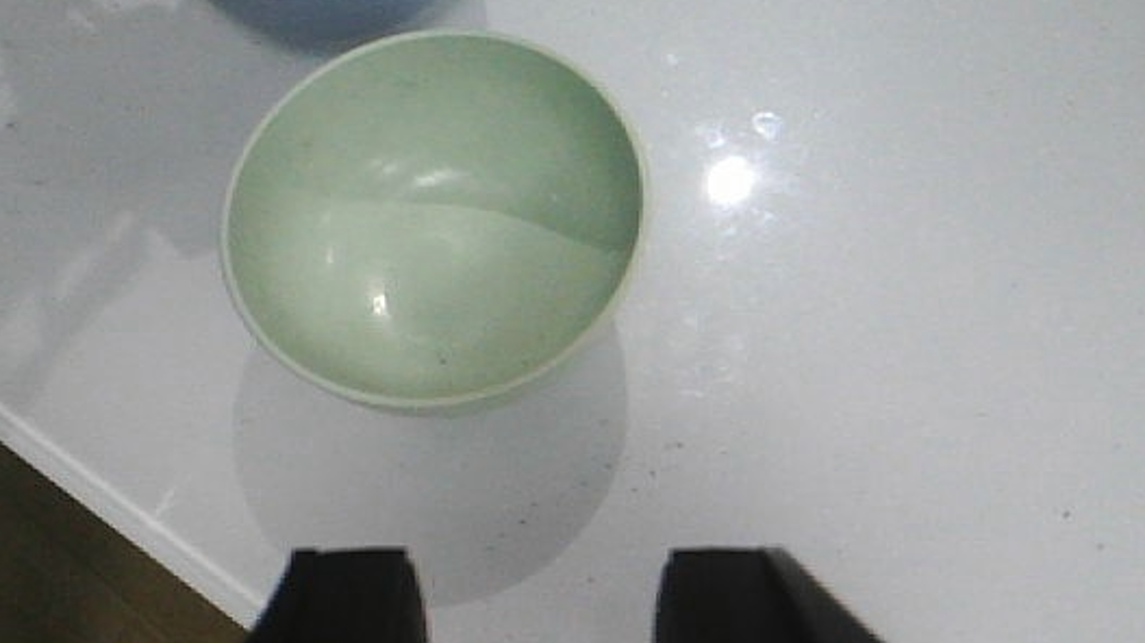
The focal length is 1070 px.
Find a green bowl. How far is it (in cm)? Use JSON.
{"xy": [431, 224], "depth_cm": 37.9}
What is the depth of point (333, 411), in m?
0.370
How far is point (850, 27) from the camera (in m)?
0.420
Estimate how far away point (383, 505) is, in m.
0.355
